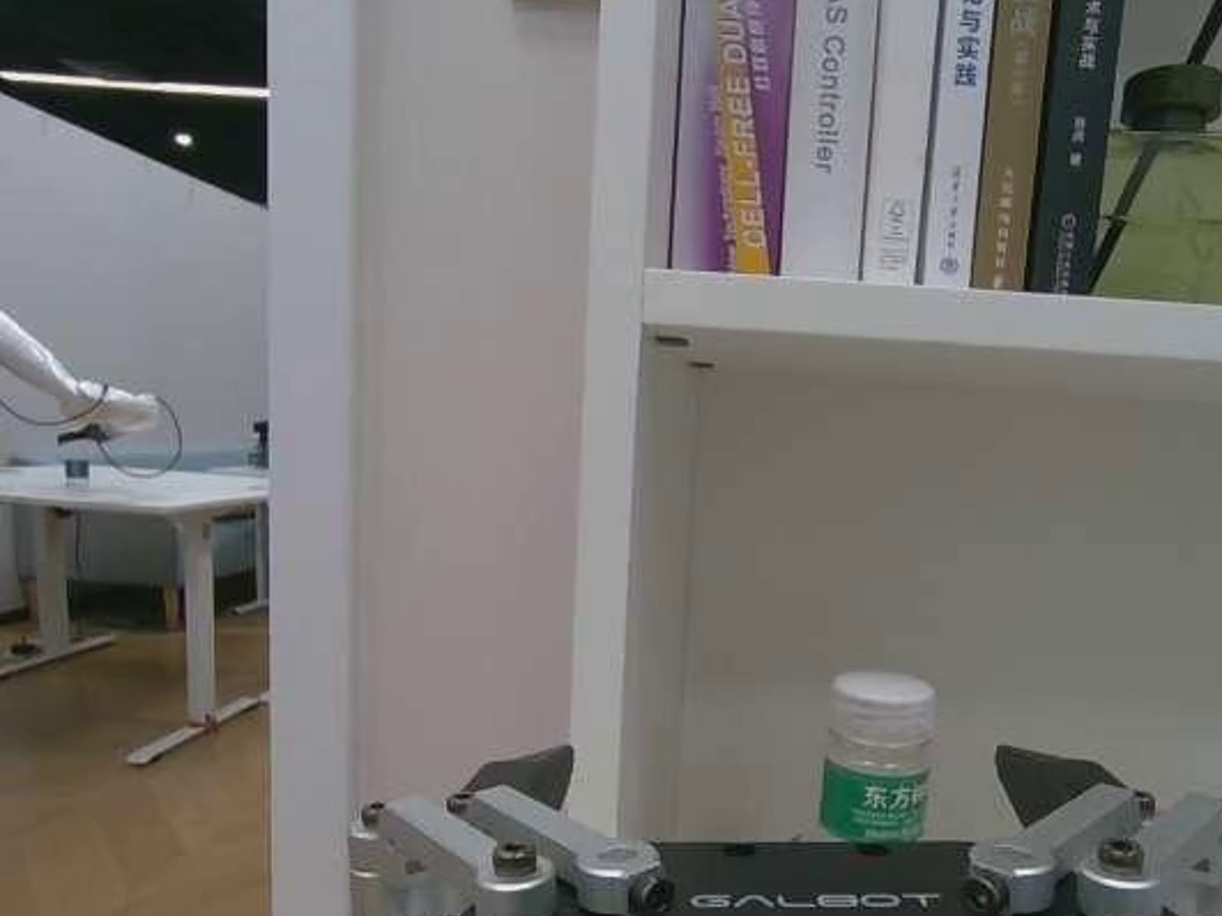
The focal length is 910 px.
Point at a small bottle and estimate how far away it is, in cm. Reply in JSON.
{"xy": [875, 762], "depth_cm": 32.9}
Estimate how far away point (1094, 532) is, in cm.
53.7
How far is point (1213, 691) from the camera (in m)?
0.547
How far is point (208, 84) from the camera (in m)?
4.415
